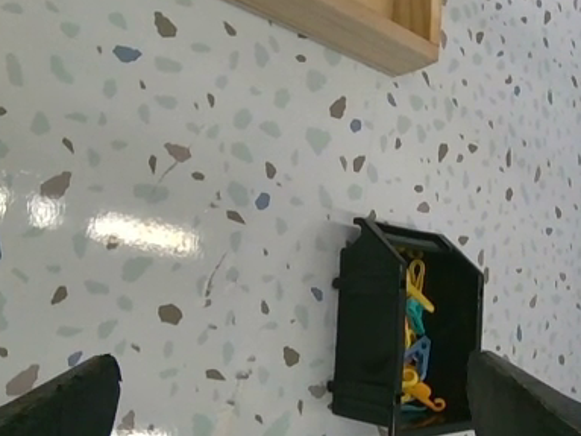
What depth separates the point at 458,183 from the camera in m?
0.649

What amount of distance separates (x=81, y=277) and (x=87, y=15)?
0.167m

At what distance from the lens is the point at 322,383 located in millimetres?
500

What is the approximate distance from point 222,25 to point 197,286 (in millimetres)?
199

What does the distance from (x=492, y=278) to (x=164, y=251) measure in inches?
16.60

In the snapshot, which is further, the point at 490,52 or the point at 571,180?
the point at 571,180

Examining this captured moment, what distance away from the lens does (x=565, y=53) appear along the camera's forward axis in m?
0.841

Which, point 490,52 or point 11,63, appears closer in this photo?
point 11,63

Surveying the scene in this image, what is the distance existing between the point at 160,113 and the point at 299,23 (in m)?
0.148

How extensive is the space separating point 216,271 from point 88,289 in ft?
0.314

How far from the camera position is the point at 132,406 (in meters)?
0.393

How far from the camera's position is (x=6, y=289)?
0.351m

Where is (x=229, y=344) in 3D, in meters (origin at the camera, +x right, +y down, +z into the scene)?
(-0.046, 0.095, 0.444)

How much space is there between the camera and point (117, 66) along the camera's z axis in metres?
0.407

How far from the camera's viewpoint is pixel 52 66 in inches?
14.95

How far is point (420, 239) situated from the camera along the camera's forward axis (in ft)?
1.809

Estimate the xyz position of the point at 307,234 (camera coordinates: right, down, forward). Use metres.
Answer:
(0.015, 0.015, 0.503)

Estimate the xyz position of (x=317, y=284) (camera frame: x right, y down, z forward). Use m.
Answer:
(0.024, 0.058, 0.506)

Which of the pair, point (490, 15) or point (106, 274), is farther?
point (490, 15)

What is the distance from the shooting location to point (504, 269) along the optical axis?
700 millimetres

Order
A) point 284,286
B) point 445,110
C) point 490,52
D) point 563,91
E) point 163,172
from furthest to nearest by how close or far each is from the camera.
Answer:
point 563,91 > point 490,52 > point 445,110 > point 284,286 > point 163,172

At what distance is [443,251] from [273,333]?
0.612 ft

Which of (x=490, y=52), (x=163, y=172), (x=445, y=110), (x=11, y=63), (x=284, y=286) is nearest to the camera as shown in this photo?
(x=11, y=63)
